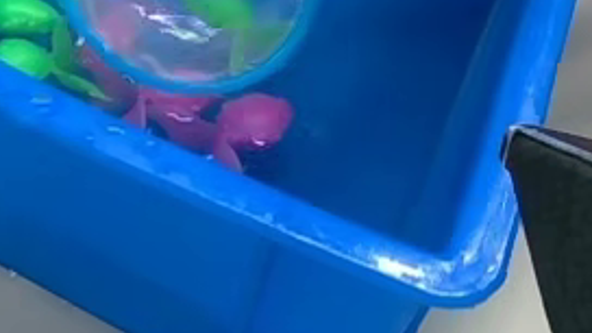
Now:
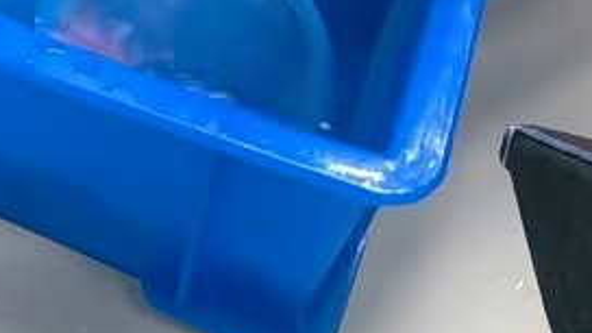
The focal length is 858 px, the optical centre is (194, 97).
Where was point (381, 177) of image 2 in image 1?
[437, 278]
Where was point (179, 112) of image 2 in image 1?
[235, 198]
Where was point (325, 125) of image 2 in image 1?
[380, 225]
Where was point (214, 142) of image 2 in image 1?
[268, 231]
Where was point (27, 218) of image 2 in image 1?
[73, 293]
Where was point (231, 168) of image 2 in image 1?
[284, 258]
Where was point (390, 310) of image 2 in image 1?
out of view
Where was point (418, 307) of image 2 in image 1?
out of view
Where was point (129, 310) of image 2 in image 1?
out of view
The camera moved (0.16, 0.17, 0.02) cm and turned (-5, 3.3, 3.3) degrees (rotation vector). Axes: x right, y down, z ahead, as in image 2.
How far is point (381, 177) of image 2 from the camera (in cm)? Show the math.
In image 1: (437, 278)
Lens distortion: small
Without the rotation = (437, 278) rotated by (5, -3.3, -3.3) degrees = (389, 187)
Shift in y = 187 - 177 = 10 px
Pixels from centre = 187 - 97 = 90 px
Depth = (focal length * move down - pixels from centre * move ahead) / shift = (858 * 0.17 - 90 * 0.02) / 10 = (145.86 - 1.8) / 10 = 144.06 / 10 = 14.4 cm
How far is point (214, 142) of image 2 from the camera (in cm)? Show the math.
In image 1: (268, 231)
Lens distortion: small
Without the rotation = (268, 231) rotated by (5, -3.3, -3.3) degrees = (223, 152)
Shift in y = 152 - 142 = 10 px
Pixels from centre = 152 - 97 = 55 px
Depth = (focal length * move down - pixels from centre * move ahead) / shift = (858 * 0.17 - 55 * 0.02) / 10 = (145.86 - 1.1) / 10 = 144.76 / 10 = 14.5 cm
